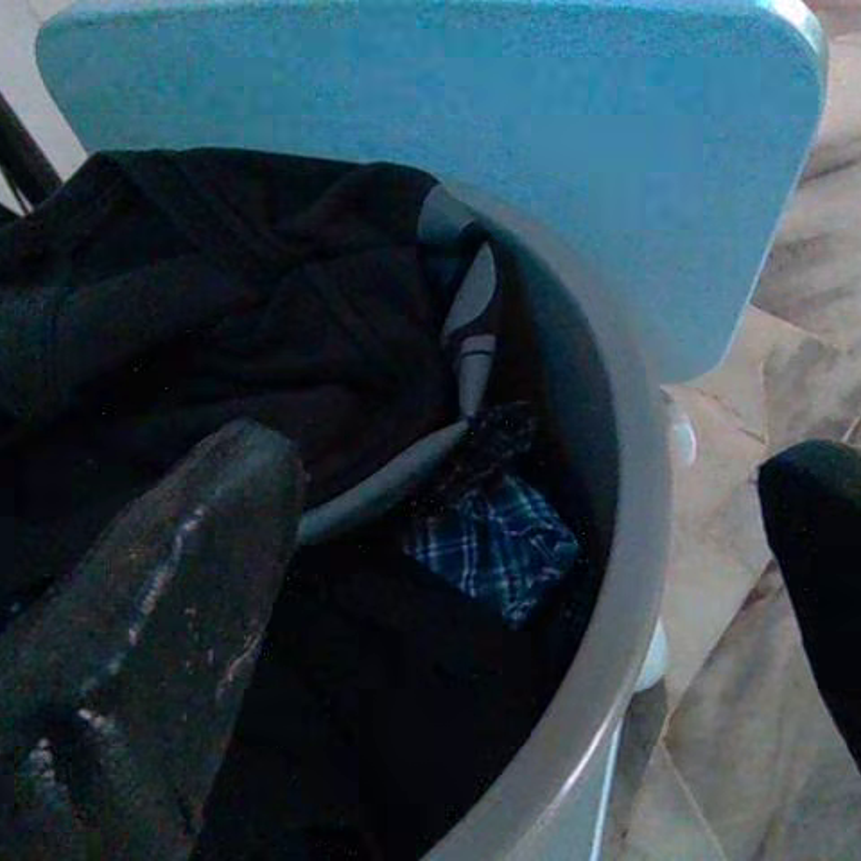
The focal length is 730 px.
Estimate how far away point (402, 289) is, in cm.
26.3
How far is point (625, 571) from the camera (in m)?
0.174
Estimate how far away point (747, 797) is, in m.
0.669
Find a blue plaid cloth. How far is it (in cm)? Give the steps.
Pixel: (499, 546)
Edge pixels: (451, 507), (555, 583)
Apparent size = √((555 − 451)² + (583 − 507)²) = 129 px
Actual size ≈ 4.9 cm
Distance from the camera = focal length × actual size / apparent size = 730 × 4.9 / 129 = 27.7 cm
